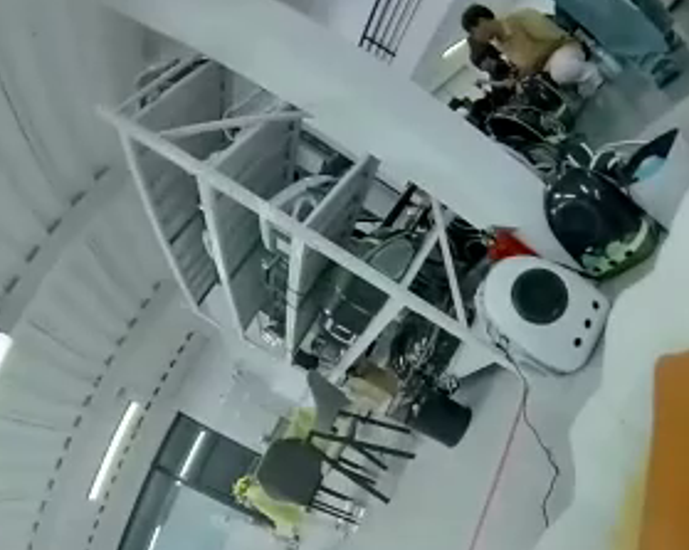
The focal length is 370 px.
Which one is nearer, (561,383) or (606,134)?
(561,383)

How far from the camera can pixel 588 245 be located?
3.500ft

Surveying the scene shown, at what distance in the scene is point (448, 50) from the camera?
7.771 meters

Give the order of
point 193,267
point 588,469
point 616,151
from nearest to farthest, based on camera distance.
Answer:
point 588,469
point 616,151
point 193,267

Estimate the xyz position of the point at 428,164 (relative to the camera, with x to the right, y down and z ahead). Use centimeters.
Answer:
(28.6, -41.8, 142.4)

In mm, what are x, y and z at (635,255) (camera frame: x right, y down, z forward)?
(888, -121, 969)

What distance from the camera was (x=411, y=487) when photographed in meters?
1.823

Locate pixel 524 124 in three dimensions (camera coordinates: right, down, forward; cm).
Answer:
(80.3, -78.6, 173.2)

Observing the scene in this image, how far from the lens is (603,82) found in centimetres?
204.0

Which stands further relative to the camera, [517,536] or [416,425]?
[416,425]

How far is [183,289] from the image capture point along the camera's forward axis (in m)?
2.745

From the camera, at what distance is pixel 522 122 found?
5.709 feet

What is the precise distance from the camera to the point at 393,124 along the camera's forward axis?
4.671 feet

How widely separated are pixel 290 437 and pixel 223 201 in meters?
1.622

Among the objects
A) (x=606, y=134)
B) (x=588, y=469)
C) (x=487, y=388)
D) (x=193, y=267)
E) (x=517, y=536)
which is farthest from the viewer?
(x=193, y=267)

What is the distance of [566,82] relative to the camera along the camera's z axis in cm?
214.1

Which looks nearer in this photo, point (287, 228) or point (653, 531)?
point (653, 531)

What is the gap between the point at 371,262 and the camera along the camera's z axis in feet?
5.187

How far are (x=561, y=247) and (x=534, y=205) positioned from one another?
199 millimetres

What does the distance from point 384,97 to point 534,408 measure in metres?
1.257

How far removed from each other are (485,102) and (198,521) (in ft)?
21.390

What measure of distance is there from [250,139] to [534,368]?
1.377 m

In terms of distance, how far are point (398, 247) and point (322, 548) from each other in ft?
8.888
